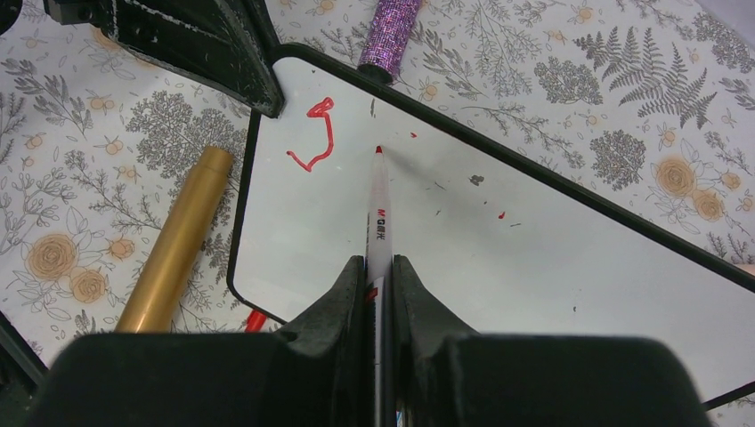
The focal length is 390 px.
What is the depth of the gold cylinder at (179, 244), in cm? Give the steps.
Physical size ≈ 3.1 cm
Edge pixels: (159, 235), (196, 253)
Apparent size = √((196 - 159)² + (253 - 235)²) = 41 px
Depth = focal length · physical size / apparent size = 390 · 3.1 / 41 = 29.5 cm
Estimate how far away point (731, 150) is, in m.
0.39
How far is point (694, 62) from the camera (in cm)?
40.2
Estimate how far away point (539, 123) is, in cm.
37.7
